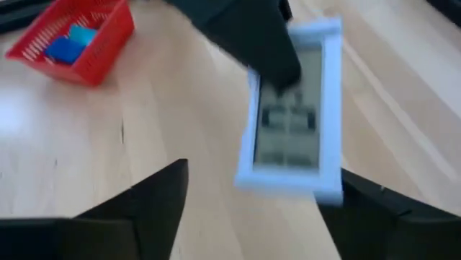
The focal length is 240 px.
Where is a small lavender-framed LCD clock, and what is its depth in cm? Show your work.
Pixel: (290, 150)
Edge pixels: (248, 110), (341, 110)
Size in the image = 341 − 248 = 93 px
Actual size ≈ 3.5 cm
Depth = focal length × actual size / size in the image = 240 × 3.5 / 93 = 9.0 cm
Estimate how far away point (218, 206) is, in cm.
24.9
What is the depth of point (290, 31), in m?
0.090
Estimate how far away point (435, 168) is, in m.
0.243
